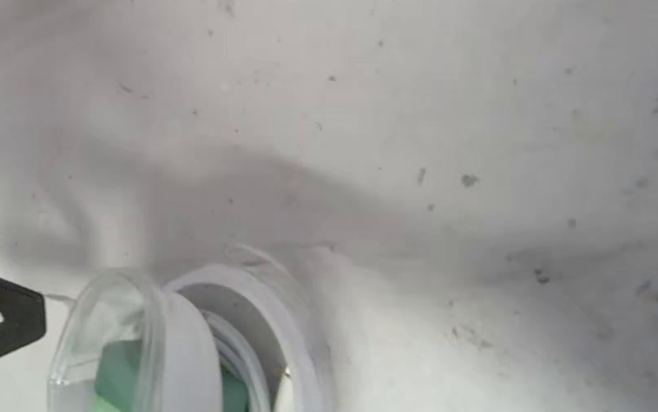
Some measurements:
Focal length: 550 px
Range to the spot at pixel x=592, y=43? roughly 14.0 centimeters
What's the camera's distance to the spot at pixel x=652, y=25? roughly 13.6 centimeters
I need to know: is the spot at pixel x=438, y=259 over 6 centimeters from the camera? yes
